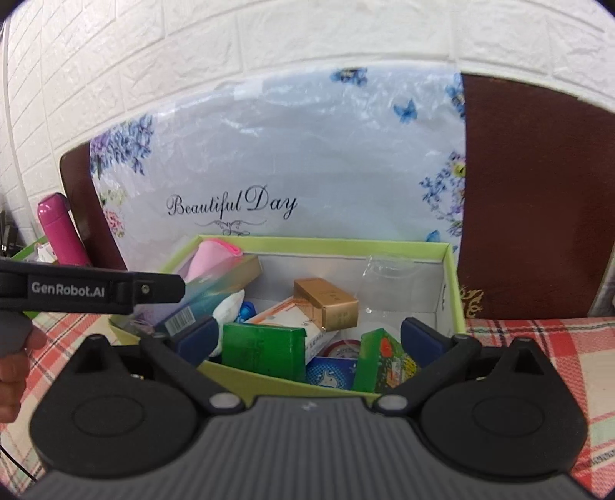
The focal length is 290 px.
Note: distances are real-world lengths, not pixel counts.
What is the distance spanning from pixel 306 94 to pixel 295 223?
0.410 ft

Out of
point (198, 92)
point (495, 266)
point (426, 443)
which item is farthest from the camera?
point (198, 92)

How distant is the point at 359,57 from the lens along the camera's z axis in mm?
209

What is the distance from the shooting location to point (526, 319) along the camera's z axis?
255mm

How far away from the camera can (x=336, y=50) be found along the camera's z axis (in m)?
0.21

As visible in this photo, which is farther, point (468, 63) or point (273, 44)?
point (273, 44)

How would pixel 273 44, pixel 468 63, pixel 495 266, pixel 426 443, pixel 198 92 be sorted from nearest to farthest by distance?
pixel 426 443, pixel 468 63, pixel 273 44, pixel 495 266, pixel 198 92

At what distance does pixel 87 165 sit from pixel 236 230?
11.77 inches

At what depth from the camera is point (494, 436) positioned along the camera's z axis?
3.8 cm

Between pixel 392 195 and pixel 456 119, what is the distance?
8.9cm

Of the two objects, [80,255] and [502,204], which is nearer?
[502,204]

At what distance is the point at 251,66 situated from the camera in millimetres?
238

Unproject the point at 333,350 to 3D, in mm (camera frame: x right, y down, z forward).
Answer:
(21, 88, 241)

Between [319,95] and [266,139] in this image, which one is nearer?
[319,95]

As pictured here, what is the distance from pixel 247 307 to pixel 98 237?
371 millimetres

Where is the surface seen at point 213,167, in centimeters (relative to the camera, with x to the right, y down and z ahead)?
(-10.0, -8.6, 27.8)

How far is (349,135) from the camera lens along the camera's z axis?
8.90 inches

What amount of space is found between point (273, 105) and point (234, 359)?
213 mm

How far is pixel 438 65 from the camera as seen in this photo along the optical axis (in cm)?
18.9

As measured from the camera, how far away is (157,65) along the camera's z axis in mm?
256

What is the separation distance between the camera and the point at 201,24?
0.22 meters

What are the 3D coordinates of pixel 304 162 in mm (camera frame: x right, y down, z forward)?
(-4, -79, 249)

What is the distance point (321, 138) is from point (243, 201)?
106mm
